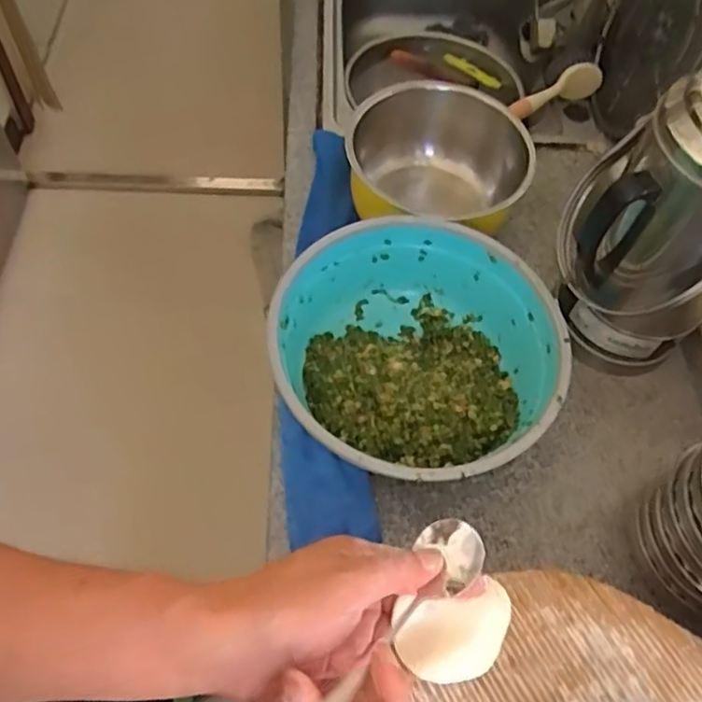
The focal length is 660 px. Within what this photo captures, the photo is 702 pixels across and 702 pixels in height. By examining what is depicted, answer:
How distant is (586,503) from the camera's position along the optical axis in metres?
0.678

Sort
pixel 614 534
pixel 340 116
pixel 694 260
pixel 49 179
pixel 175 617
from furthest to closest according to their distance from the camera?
pixel 49 179
pixel 340 116
pixel 614 534
pixel 694 260
pixel 175 617

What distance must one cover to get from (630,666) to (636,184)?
386 mm

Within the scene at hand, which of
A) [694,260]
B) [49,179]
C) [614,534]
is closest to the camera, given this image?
[694,260]

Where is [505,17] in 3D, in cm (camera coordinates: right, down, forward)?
(29.6, -64.0, 126.3)

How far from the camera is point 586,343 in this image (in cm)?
75.5

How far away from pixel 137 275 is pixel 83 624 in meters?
1.602

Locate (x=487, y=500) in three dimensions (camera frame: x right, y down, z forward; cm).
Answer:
(14.1, 15.5, 67.9)

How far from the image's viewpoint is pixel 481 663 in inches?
14.75

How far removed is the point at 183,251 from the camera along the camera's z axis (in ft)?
6.008

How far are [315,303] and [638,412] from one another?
382 mm

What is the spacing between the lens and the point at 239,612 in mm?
334

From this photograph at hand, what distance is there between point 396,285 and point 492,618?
1.484ft

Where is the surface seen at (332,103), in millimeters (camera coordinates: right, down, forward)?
(-26, -352, 936)

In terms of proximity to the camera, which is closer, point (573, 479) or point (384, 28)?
point (573, 479)

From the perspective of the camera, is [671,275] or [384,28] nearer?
[671,275]

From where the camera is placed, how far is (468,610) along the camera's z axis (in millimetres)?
385

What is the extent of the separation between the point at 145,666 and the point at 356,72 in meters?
1.074

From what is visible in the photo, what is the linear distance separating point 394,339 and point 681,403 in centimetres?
33.3

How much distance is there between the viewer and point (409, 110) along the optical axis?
820 mm

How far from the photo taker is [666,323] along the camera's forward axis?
2.225 ft

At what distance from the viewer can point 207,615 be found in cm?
33.3

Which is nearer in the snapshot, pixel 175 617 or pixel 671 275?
pixel 175 617
